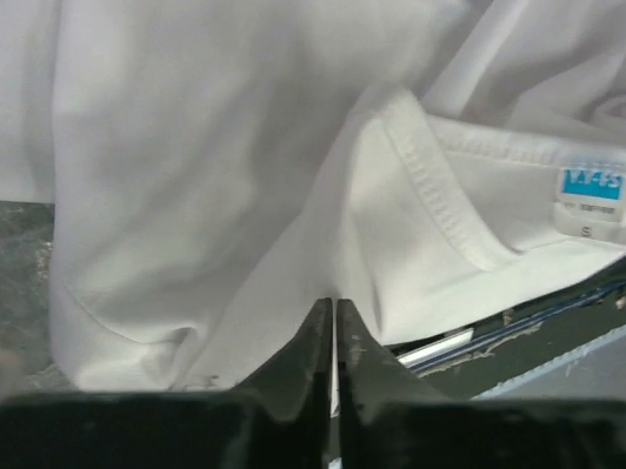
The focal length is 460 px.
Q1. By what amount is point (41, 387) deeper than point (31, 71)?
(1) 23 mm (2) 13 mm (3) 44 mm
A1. (3) 44 mm

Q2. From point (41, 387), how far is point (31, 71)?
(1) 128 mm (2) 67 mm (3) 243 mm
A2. (1) 128 mm

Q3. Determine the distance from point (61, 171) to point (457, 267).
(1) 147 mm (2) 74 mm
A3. (1) 147 mm

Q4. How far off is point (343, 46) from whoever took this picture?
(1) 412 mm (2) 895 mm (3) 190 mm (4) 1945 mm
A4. (3) 190 mm

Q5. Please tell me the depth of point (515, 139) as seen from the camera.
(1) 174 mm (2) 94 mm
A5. (1) 174 mm

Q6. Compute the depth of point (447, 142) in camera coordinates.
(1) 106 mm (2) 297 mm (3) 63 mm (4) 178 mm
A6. (4) 178 mm

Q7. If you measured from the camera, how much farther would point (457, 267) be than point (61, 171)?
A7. 28 mm.

